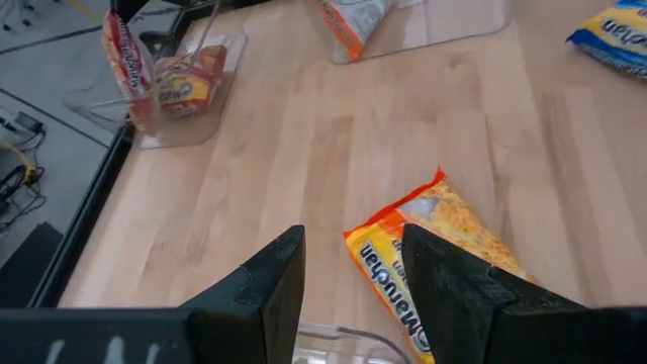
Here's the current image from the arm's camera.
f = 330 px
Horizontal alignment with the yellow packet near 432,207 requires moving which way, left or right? Right
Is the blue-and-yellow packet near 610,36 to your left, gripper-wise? No
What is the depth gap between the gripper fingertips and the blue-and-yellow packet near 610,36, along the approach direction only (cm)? About 23.9 cm
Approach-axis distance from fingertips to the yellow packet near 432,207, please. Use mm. About 156 mm
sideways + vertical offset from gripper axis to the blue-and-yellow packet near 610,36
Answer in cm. Right 25.6 cm / up 8.2 cm
